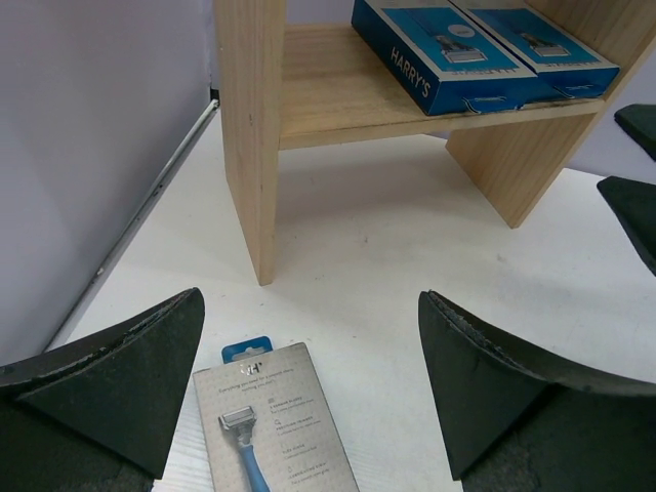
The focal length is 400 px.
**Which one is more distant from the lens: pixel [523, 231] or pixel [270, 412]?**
Pixel [523, 231]

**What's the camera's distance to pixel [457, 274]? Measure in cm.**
53.2 cm

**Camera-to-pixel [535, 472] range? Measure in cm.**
6.8 cm

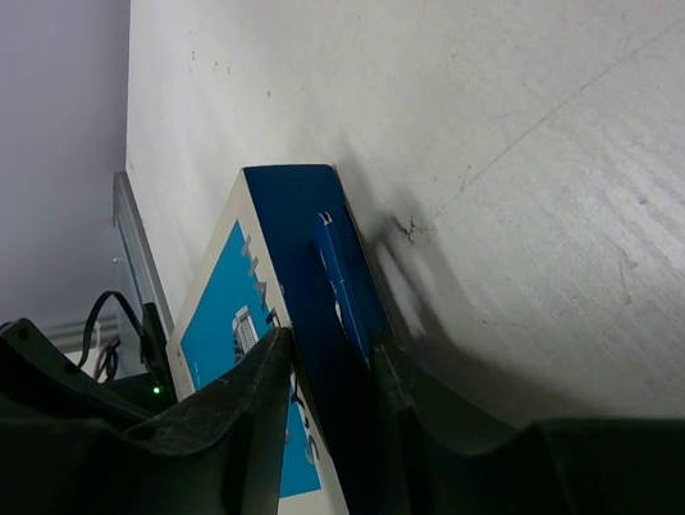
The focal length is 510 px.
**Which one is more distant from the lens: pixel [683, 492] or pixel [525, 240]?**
Pixel [525, 240]

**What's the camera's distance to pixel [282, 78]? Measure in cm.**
20.9 cm

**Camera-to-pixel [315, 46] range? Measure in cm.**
18.3 cm

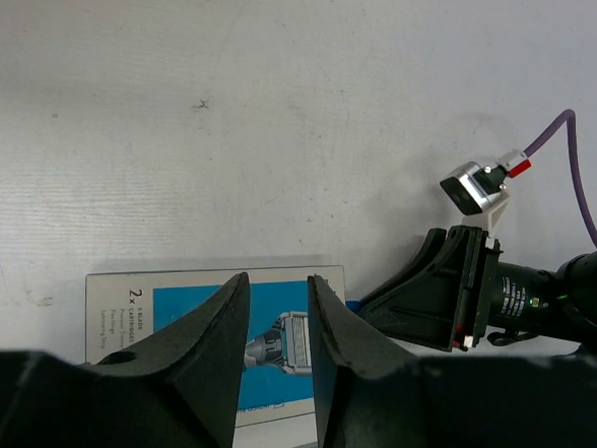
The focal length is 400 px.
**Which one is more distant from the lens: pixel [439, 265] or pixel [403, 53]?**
Pixel [403, 53]

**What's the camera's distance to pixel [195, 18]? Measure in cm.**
33.5 cm

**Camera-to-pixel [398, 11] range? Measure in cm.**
43.3 cm

